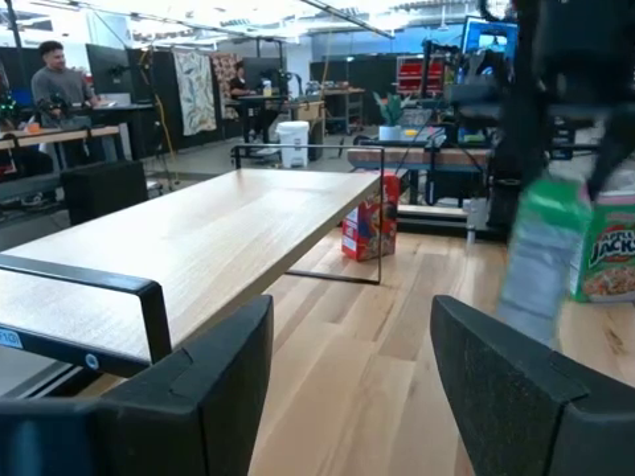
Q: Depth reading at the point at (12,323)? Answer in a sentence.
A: I'd say 199mm.
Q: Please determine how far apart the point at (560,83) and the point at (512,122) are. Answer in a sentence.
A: My estimate is 37mm.
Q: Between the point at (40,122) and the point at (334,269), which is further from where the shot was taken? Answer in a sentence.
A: It's the point at (40,122).
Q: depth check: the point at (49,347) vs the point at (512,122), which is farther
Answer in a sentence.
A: That's the point at (512,122).
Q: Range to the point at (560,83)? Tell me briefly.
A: Somewhere near 281mm.
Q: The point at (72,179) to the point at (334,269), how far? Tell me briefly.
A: Around 1818mm, point to point.
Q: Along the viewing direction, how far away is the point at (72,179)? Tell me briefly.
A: Close to 1981mm.
